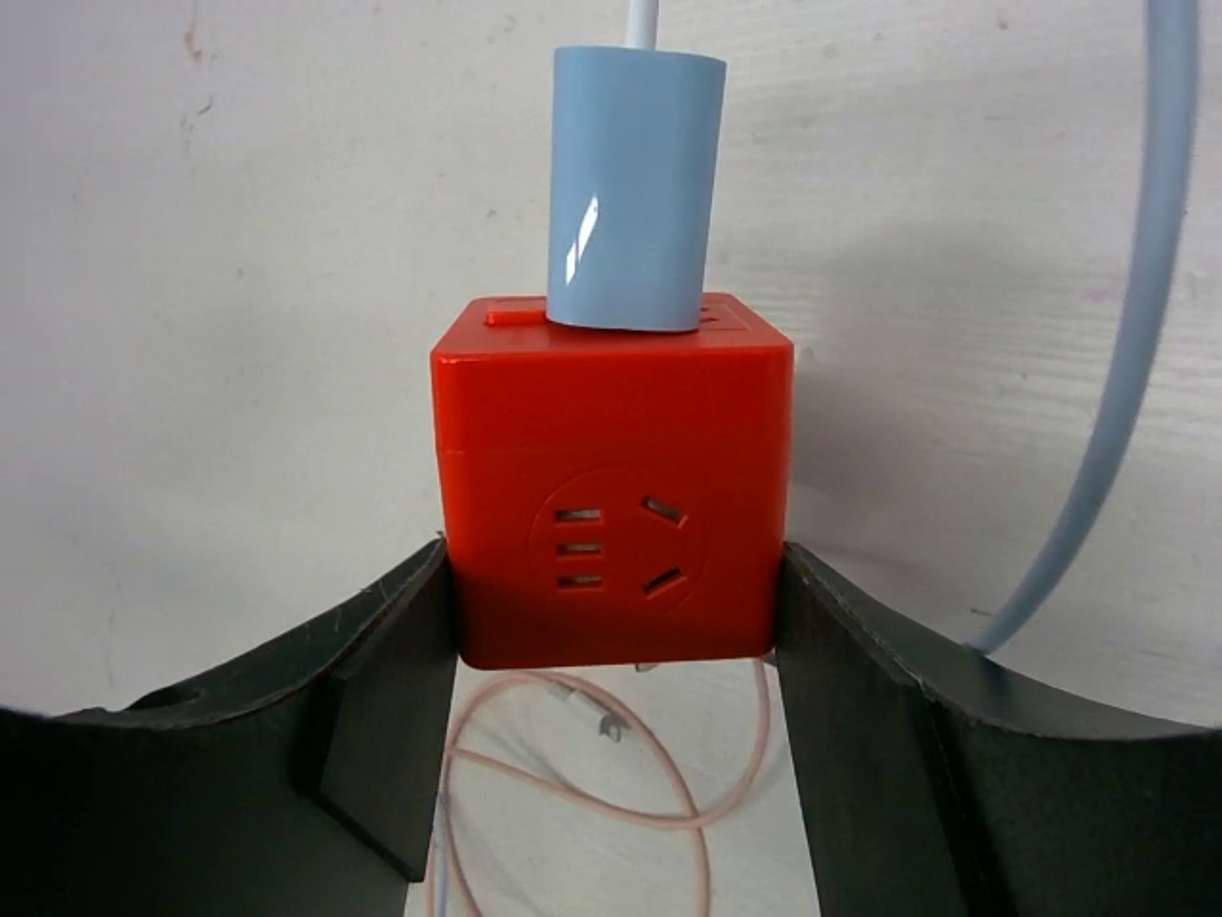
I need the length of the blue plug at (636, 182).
4.1 centimetres, roughly.
